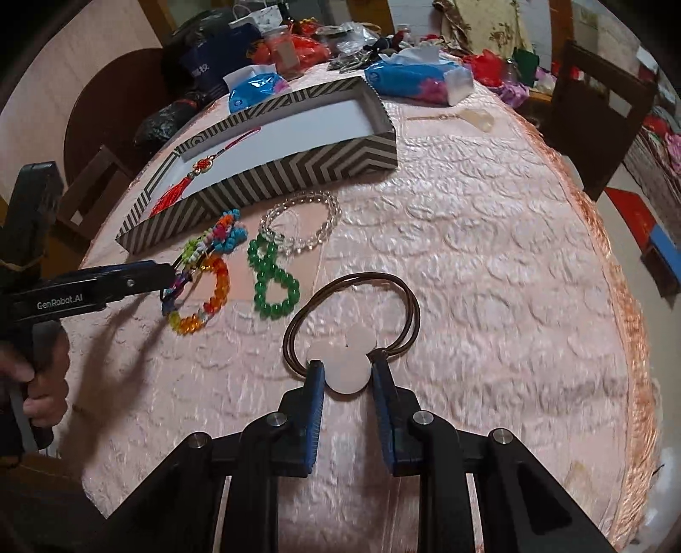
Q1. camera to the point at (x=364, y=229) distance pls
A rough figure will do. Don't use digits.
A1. Seven inches.

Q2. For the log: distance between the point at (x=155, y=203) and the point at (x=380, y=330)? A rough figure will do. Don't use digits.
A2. Fifteen inches.

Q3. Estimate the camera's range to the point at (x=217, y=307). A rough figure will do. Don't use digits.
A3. Seven inches.

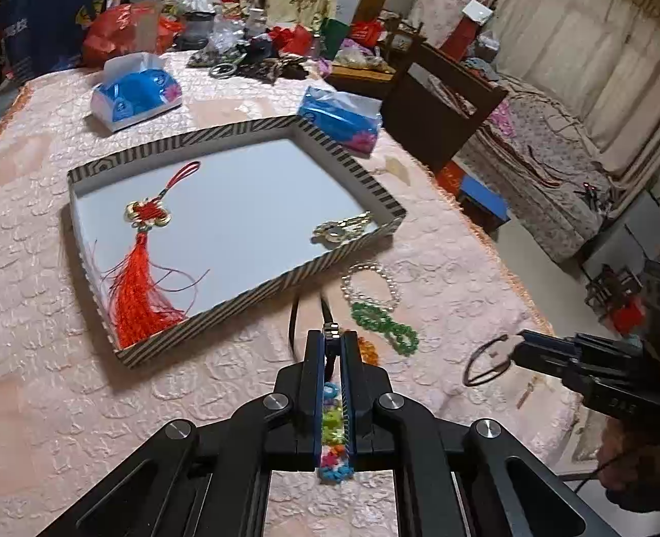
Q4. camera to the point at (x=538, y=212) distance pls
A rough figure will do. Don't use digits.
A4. Eighty-one inches.

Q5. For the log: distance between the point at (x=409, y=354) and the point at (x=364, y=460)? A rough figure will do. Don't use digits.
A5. Nine inches.

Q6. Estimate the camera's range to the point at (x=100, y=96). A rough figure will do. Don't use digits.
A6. Thirteen inches.

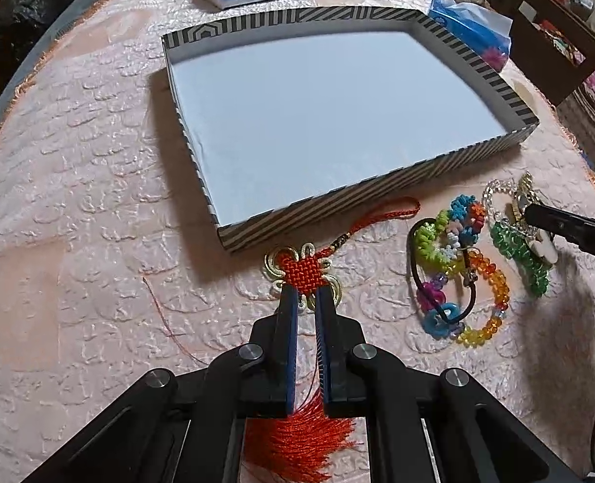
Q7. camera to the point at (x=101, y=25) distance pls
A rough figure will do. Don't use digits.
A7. Eleven inches.

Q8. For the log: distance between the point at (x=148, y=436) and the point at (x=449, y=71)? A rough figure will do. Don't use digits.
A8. Sixteen inches.

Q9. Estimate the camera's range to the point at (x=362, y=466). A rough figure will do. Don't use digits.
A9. Five inches.

